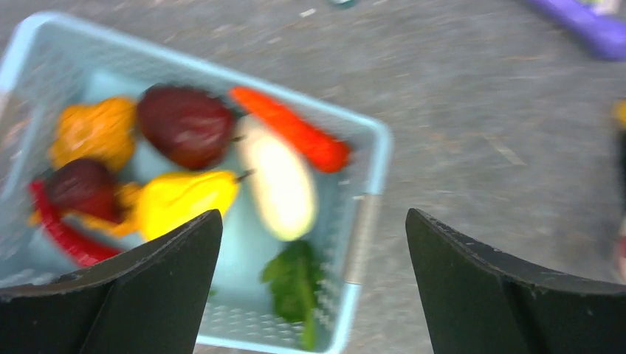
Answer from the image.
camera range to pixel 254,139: 11.6 in
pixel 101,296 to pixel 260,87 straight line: 8.9 in
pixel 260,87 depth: 10.5 in
